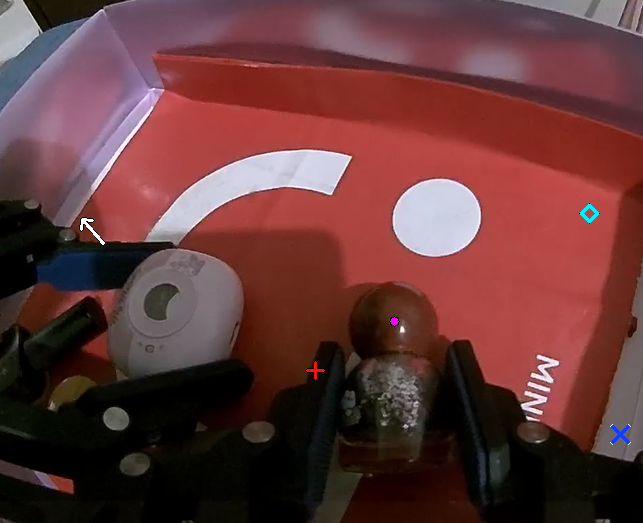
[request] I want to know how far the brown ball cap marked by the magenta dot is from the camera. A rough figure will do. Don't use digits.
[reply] eleven centimetres
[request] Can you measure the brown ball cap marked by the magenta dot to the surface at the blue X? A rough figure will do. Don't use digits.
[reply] eight centimetres
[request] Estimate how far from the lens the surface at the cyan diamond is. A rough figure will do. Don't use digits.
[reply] thirteen centimetres
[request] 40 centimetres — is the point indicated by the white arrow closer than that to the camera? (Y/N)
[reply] Y
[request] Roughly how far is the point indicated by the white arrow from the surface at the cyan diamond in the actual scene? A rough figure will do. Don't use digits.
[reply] twenty-four centimetres
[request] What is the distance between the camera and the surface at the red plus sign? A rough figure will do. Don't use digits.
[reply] ten centimetres
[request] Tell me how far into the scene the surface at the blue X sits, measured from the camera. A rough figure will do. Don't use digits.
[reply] ten centimetres
